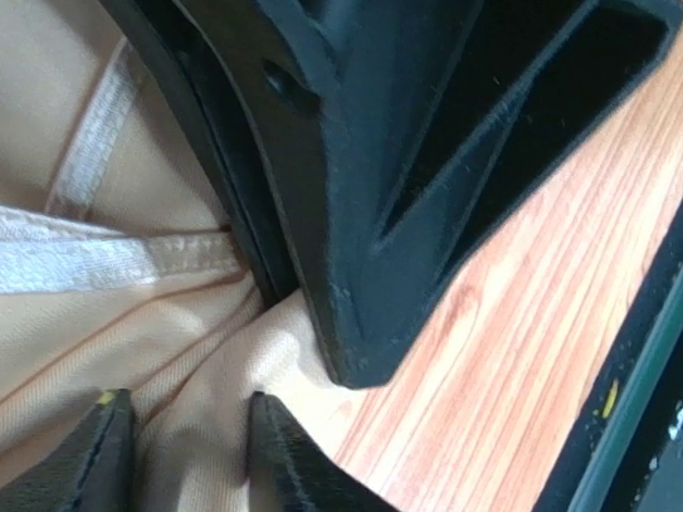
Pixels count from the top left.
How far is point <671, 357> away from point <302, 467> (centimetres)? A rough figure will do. 20 centimetres
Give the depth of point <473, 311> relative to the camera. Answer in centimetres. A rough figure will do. 22 centimetres
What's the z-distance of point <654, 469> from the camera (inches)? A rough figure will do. 10 inches
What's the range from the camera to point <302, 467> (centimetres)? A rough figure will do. 11 centimetres
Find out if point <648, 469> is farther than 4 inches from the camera yep
